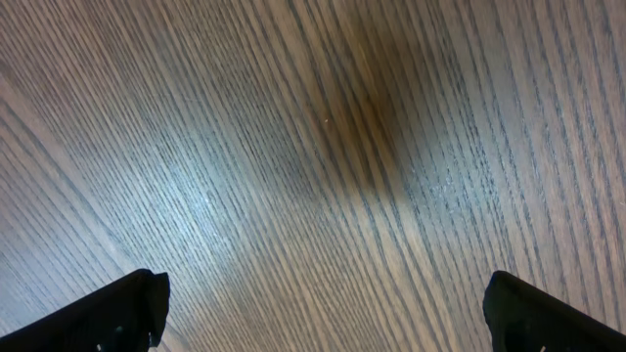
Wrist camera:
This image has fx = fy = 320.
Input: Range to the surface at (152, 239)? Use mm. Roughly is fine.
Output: 184 millimeters
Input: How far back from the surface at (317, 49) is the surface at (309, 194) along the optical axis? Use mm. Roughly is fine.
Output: 22 millimeters
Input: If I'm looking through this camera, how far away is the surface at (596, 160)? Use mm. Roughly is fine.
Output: 146 millimeters
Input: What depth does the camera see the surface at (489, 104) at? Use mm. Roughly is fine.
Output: 143 millimeters
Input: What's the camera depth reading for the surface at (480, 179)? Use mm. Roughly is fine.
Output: 154 millimeters
